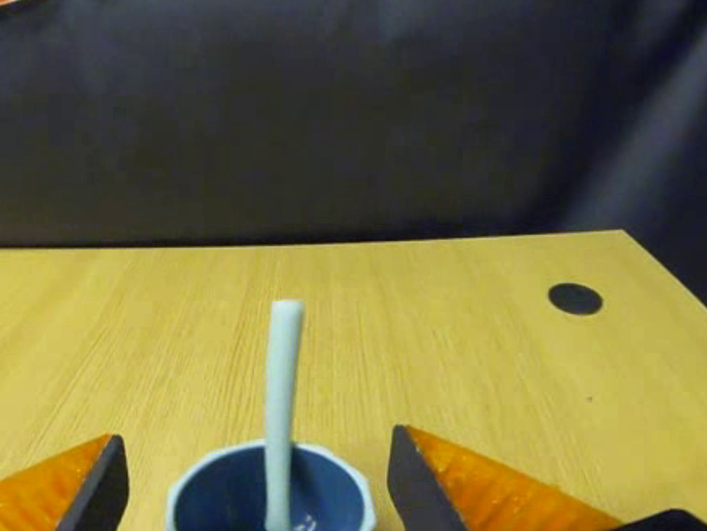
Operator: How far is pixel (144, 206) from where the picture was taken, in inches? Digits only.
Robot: 20.7
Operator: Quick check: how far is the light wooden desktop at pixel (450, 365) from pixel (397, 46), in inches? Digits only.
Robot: 13.3
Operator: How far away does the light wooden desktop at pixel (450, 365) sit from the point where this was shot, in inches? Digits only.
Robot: 15.4
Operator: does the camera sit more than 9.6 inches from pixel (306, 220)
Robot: Yes
